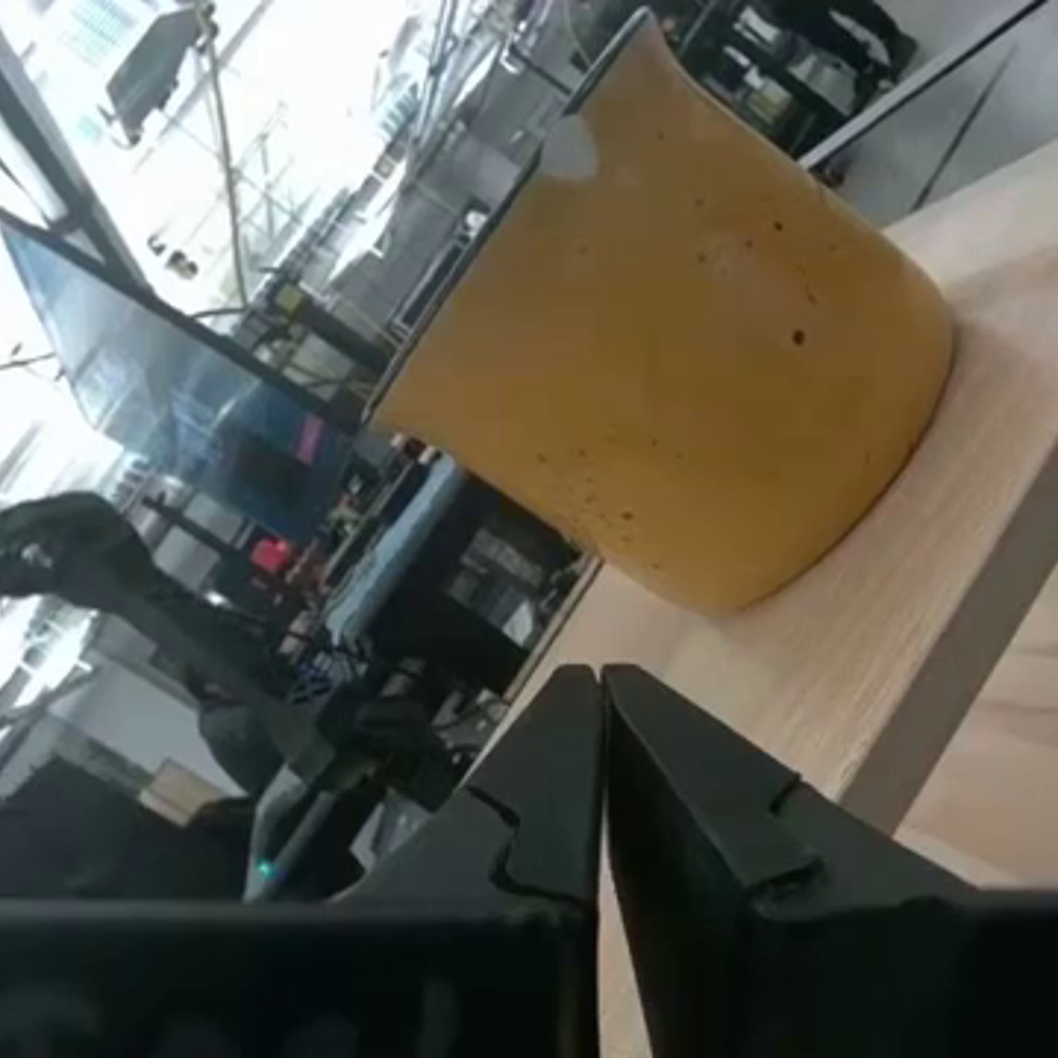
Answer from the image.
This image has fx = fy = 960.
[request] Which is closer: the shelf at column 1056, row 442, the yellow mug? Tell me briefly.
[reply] I'd say the shelf.
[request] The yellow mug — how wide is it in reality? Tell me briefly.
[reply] roughly 9.2 cm
